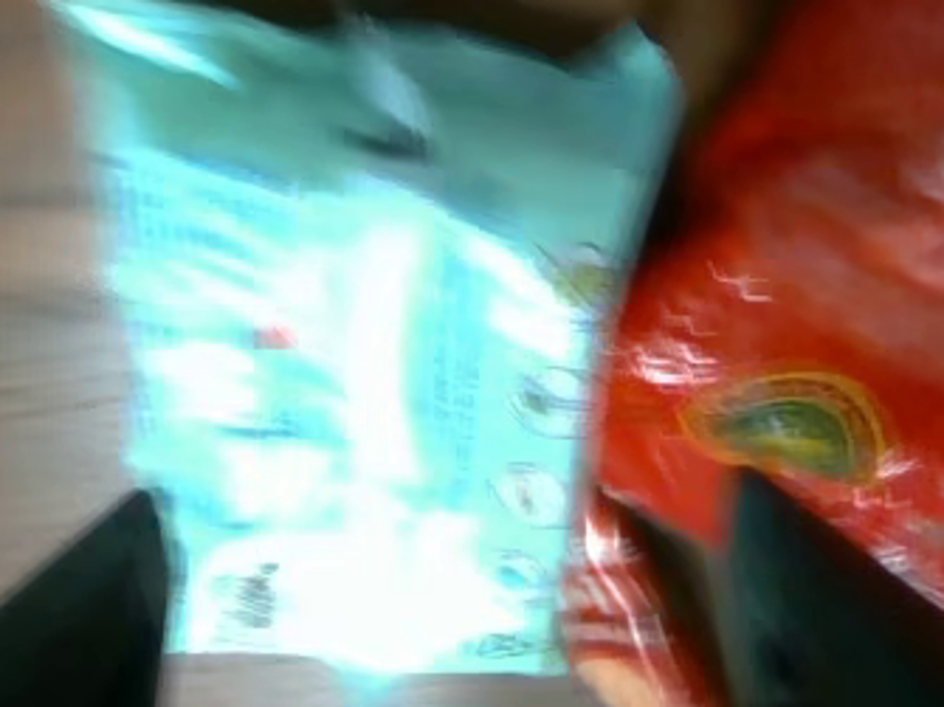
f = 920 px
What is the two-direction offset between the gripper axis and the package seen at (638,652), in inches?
1.7 inches right; 3.4 inches down.
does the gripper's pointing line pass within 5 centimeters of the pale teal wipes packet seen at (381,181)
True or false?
True.
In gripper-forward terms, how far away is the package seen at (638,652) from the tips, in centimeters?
Around 6.1 centimeters.
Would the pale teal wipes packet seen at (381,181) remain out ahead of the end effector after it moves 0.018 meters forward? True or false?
True.
